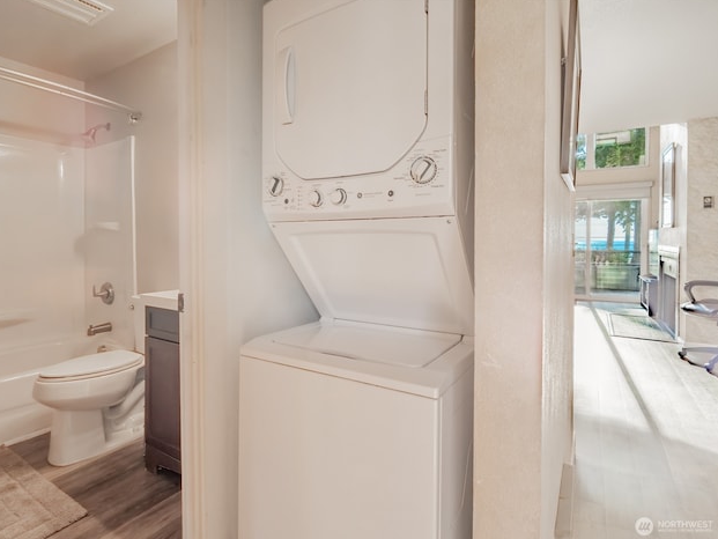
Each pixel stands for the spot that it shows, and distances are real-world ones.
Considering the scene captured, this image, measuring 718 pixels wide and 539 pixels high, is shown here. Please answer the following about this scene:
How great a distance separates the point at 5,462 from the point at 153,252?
139cm

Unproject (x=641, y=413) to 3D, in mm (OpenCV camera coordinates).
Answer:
(1938, 990, 2760)

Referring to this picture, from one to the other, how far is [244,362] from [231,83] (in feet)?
2.97

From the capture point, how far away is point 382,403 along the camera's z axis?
0.98 m

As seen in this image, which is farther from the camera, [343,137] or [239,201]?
[239,201]

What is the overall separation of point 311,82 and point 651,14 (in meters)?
2.53

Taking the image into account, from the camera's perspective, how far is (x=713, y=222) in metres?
4.56

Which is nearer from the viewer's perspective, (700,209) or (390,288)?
(390,288)

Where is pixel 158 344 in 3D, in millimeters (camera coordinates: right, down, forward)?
(-1005, 375, 1999)

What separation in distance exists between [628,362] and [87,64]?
530 centimetres

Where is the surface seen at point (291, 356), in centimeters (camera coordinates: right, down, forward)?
(-19, 25, 114)

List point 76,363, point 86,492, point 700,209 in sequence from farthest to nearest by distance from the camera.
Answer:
1. point 700,209
2. point 76,363
3. point 86,492

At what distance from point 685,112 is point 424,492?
17.7 feet

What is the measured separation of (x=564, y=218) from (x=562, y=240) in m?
0.14

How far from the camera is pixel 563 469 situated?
75.3 inches

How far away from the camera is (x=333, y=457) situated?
1.06 meters

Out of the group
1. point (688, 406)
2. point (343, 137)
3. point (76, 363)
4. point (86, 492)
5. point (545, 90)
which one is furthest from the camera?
point (688, 406)

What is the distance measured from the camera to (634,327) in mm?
5542

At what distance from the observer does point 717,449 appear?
2270 millimetres

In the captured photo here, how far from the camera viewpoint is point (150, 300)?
2005 mm

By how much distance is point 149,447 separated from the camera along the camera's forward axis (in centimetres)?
206

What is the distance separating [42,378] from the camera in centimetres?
207
